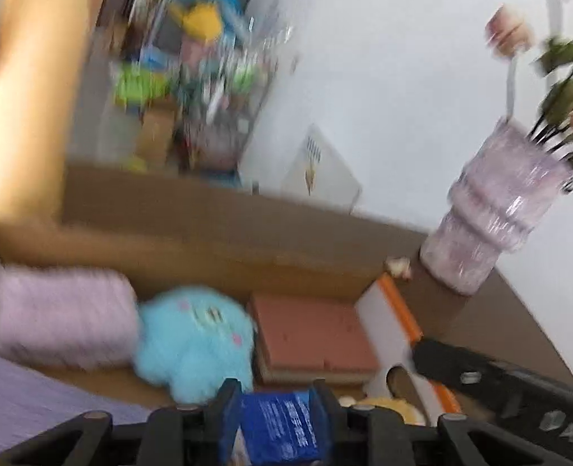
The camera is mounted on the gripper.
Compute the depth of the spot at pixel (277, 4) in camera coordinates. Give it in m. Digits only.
2.04
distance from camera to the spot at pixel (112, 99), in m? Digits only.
2.53
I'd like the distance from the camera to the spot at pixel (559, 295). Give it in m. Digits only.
0.60
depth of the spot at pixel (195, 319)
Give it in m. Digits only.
0.28
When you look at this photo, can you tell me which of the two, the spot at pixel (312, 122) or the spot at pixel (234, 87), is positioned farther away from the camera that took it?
spot at pixel (234, 87)
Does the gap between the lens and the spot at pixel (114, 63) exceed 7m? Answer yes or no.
no
